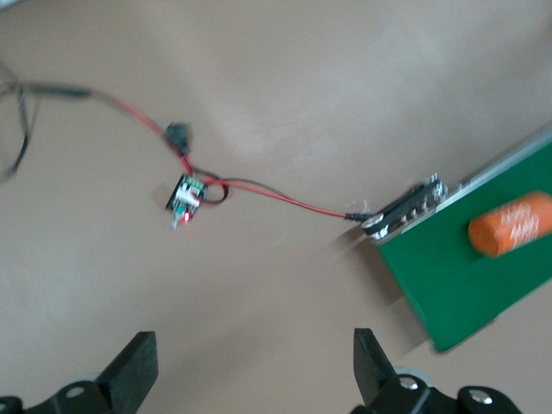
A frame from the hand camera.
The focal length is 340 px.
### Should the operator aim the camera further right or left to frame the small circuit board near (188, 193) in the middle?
left

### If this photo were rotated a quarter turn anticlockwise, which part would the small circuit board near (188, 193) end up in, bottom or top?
bottom

